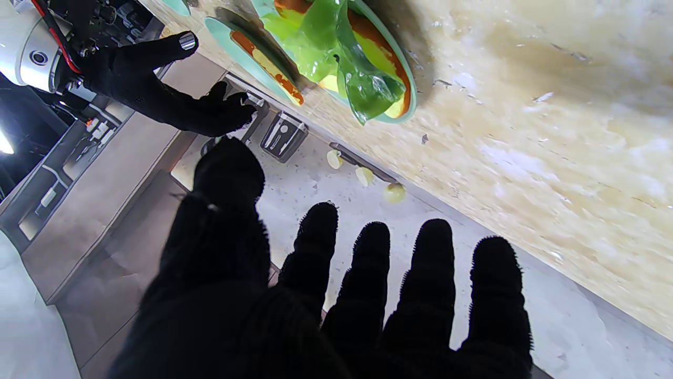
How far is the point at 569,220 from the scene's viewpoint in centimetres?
28.2

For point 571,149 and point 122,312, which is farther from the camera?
point 122,312

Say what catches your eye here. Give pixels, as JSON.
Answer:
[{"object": "lettuce", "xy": [336, 57]}]

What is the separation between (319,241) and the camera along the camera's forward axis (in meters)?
0.132

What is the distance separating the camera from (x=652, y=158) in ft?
0.518

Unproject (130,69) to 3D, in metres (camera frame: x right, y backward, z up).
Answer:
(-0.203, -0.284, 0.124)

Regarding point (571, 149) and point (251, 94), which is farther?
point (251, 94)

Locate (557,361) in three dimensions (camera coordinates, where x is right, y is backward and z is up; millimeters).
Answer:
(358, -454, -269)

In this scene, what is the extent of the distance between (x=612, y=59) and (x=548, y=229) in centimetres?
26.1

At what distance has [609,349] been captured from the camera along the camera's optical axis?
1.439 feet

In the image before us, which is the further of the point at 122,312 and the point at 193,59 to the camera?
the point at 193,59

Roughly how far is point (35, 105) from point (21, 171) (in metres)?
0.983

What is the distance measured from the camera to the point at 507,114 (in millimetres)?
206

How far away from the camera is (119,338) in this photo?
2.227ft

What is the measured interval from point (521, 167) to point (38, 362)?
1051mm

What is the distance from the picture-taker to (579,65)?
14.0 centimetres

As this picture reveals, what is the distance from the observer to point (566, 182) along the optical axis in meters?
0.232

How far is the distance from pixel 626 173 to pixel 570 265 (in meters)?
0.273
